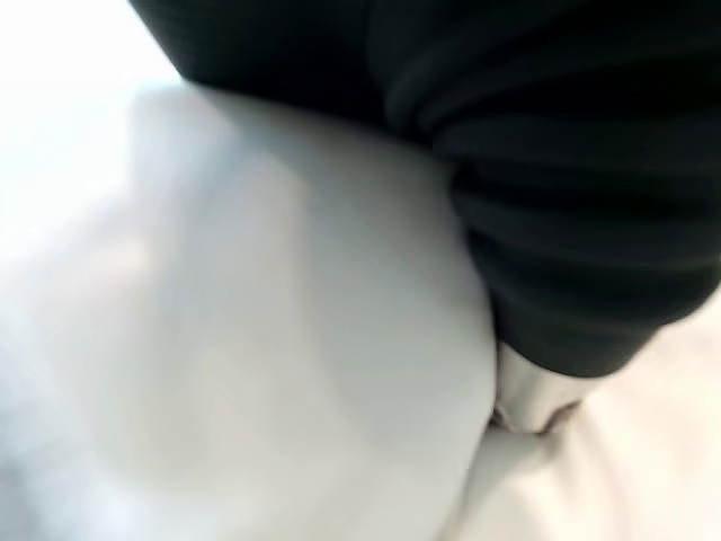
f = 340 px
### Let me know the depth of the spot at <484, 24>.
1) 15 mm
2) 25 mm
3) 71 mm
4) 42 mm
3)

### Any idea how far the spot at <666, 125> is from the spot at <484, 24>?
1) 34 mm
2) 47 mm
2)

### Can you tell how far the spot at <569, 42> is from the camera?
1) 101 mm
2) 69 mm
2)

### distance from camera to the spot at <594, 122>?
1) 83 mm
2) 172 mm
1)

